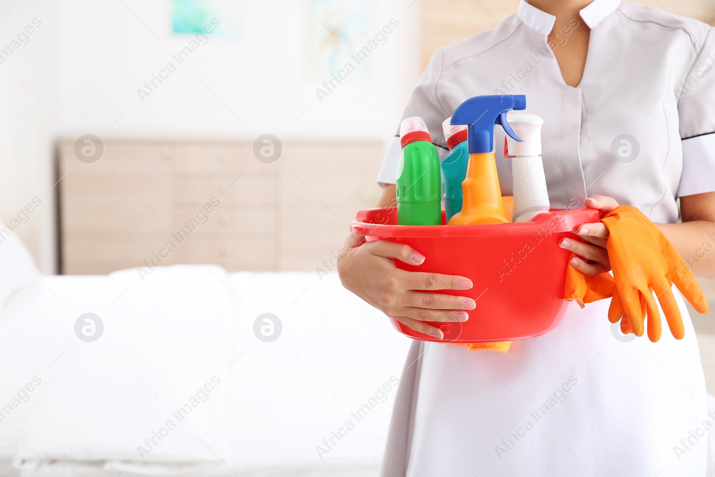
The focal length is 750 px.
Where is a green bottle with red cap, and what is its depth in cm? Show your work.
Pixel: (418, 176)
Endpoints: (415, 116), (421, 225)
Span in the image = √((421 - 415)² + (225 - 116)²) = 109 px
Physical span ≈ 14.4 cm
Distance = focal length × physical span / span in the image = 750 × 14.4 / 109 = 99.1 cm
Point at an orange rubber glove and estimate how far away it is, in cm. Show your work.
Pixel: (646, 275)
Endpoints: (619, 206), (676, 339)
Span in the image = √((676 - 619)² + (339 - 206)²) = 145 px
Physical span ≈ 17.9 cm
Distance = focal length × physical span / span in the image = 750 × 17.9 / 145 = 92.6 cm
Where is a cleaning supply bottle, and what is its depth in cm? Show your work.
Pixel: (483, 157)
Endpoints: (476, 223), (490, 96)
Span in the image = √((490 - 476)² + (223 - 96)²) = 128 px
Physical span ≈ 16.5 cm
Distance = focal length × physical span / span in the image = 750 × 16.5 / 128 = 96.7 cm
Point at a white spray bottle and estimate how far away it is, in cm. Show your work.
Pixel: (527, 168)
Endpoints: (523, 115), (530, 219)
Span in the image = √((530 - 523)² + (219 - 115)²) = 104 px
Physical span ≈ 13.7 cm
Distance = focal length × physical span / span in the image = 750 × 13.7 / 104 = 98.8 cm
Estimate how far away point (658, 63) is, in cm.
106.6
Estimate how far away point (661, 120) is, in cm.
105.3
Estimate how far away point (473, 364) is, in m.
1.111
